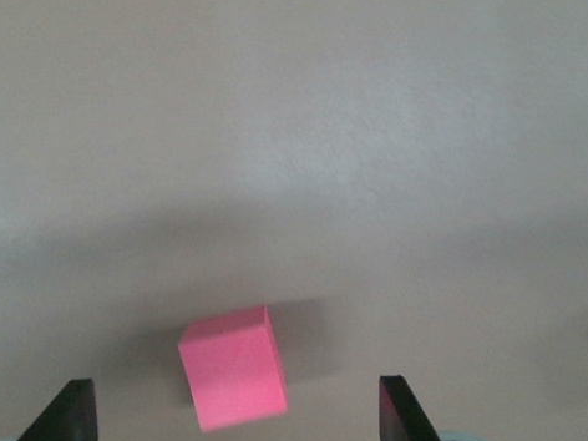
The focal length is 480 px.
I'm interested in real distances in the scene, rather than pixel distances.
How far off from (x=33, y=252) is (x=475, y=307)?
34.6cm

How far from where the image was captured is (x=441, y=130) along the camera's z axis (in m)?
0.372

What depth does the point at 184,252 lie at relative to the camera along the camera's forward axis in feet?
1.212

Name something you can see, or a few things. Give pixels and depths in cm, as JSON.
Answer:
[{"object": "red block", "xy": [232, 366], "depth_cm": 31.5}]

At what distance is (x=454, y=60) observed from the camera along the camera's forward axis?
1.211ft

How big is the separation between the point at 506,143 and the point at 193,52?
24.9 cm

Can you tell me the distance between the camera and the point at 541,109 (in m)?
0.375

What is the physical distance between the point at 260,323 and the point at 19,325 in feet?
0.653

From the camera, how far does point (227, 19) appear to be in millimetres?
360

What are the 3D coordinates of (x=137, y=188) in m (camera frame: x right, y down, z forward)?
(-0.120, -0.025, 0.365)

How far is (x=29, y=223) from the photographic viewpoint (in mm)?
363

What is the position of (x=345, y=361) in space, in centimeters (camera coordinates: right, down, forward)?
(4.0, 11.0, 38.0)

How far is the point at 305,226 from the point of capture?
37.2 centimetres

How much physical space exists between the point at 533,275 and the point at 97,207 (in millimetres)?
342

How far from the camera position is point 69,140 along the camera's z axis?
1.182 ft
